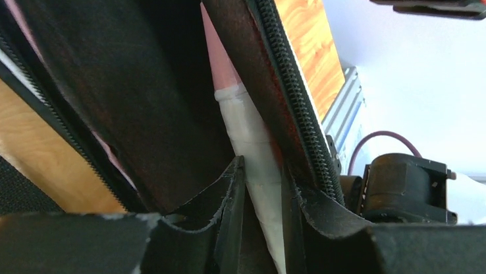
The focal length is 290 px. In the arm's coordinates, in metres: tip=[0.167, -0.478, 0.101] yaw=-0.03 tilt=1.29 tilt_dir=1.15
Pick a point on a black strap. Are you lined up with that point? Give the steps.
Black strap: at (11, 195)
Where the gripper would land if lowered straight down: (161, 166)
Offset right in the picture ≈ -0.080 m
Offset up in the picture ≈ -0.018 m
Picture right, in the arm's axes = (cos(yaw), sin(yaw)) = (cos(-0.03), sin(-0.03)) = (1.000, -0.030)
Picture up, in the arm's axes = (-sin(yaw), cos(yaw)) = (0.030, 1.000)
Move = offset right × picture right + offset up × picture up = -0.080 × (1.000, -0.030) + (-0.018) × (0.030, 1.000) = (-0.081, -0.016) m
Target = tip + move = (0.167, -0.478) + (-0.081, -0.016) = (0.086, -0.494) m
Length of the move = √((-0.081)² + (-0.016)²) = 0.083 m
Lined up (within 0.02 m)? 0.083 ≥ 0.02, so no
